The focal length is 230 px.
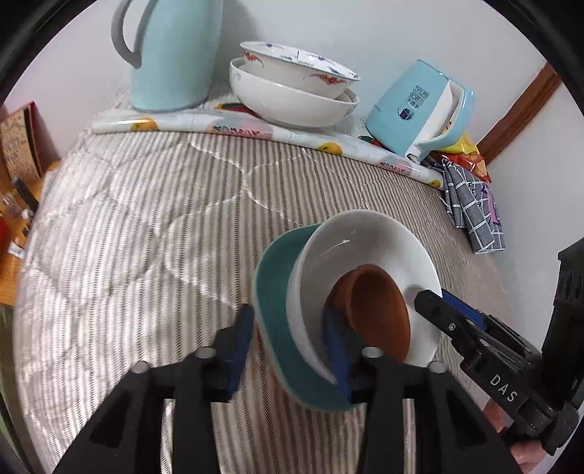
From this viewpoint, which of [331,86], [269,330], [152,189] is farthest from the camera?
[331,86]

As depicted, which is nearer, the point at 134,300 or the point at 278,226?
the point at 134,300

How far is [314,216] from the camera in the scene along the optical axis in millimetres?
232

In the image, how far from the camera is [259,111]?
0.792ft

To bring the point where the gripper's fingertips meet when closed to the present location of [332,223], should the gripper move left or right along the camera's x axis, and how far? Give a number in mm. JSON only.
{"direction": "right", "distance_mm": 26}

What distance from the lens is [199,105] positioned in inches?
10.24

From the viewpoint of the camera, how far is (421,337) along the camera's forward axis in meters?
0.13

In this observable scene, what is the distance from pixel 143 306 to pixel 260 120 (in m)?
0.26

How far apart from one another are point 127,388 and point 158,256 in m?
0.13

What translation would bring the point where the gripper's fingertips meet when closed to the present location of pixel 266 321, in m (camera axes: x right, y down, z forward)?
(-0.013, 0.007, 0.002)

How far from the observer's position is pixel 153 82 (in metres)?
0.19

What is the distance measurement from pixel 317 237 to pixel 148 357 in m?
0.15

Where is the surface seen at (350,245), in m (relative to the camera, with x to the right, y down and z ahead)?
(0.041, -0.005, 0.144)

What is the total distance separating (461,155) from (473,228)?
221 mm

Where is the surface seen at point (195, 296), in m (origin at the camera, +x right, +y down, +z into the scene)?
(-0.072, 0.034, 0.161)

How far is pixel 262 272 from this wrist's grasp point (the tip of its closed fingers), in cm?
3.2

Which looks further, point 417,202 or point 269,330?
point 417,202

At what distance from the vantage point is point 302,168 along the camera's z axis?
0.854 feet

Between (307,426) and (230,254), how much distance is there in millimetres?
159

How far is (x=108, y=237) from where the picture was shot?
0.498ft

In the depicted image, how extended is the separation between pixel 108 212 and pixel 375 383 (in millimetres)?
236

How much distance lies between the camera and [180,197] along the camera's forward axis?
19.1cm

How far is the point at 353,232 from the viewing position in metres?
0.14

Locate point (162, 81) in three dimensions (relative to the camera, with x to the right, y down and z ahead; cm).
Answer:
(-16.1, -22.0, 19.0)

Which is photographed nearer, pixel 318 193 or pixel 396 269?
pixel 396 269

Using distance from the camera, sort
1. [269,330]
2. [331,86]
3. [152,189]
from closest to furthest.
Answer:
[269,330] < [152,189] < [331,86]

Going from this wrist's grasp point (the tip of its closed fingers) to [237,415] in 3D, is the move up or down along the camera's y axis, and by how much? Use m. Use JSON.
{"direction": "down", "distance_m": 0.086}
